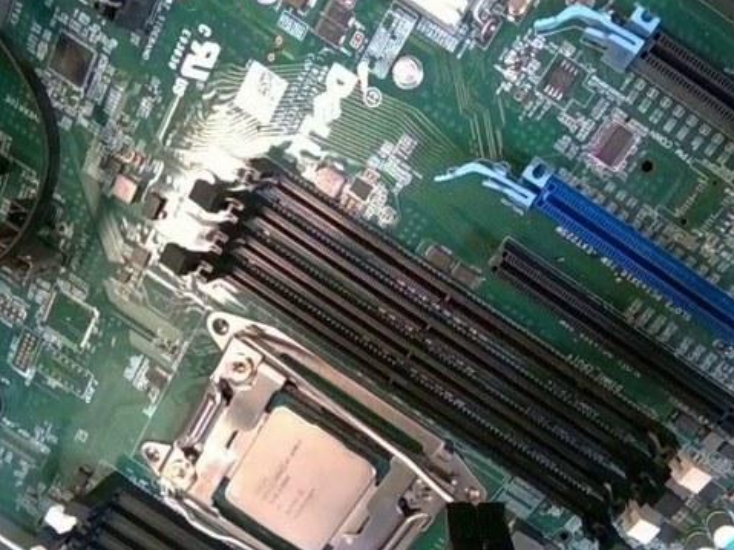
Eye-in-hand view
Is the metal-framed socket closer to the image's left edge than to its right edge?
yes
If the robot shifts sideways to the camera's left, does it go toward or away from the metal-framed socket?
toward
